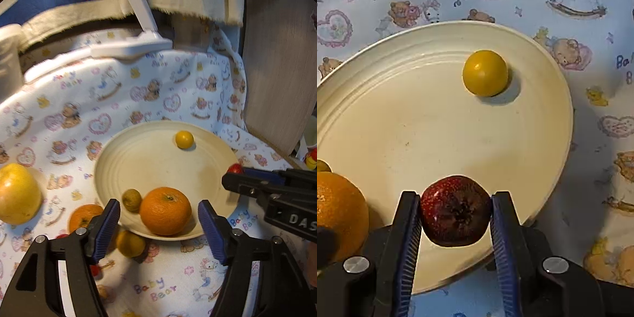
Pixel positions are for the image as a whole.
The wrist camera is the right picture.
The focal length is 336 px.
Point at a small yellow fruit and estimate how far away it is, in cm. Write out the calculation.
Pixel: (484, 73)
Opposite edges: (464, 61), (507, 86)
Span in the image = √((507 − 464)² + (86 − 61)²) = 50 px
Real span ≈ 3.1 cm
Depth = focal length × real span / span in the image = 336 × 3.1 / 50 = 20.8 cm
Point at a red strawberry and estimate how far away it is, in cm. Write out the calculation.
Pixel: (456, 211)
Opposite edges: (455, 175), (455, 247)
Span in the image = 247 − 175 = 72 px
Real span ≈ 2.6 cm
Depth = focal length × real span / span in the image = 336 × 2.6 / 72 = 12.1 cm
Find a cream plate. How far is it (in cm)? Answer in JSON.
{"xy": [412, 129], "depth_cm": 21.5}
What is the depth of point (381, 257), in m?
0.083
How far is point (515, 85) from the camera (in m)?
0.208
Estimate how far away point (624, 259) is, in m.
0.135
